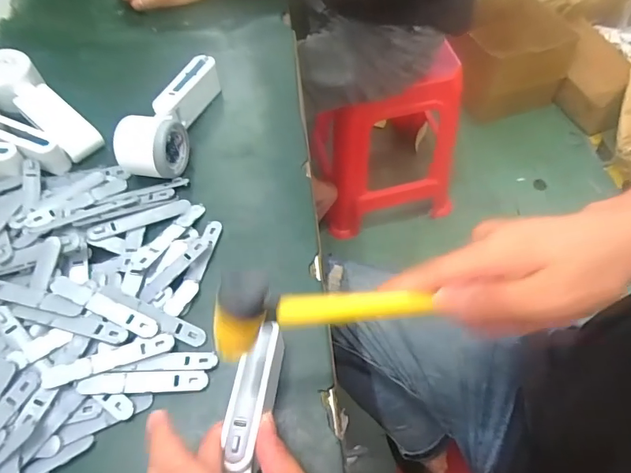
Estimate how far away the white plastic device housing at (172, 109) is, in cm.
46.9
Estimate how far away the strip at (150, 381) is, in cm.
33.3
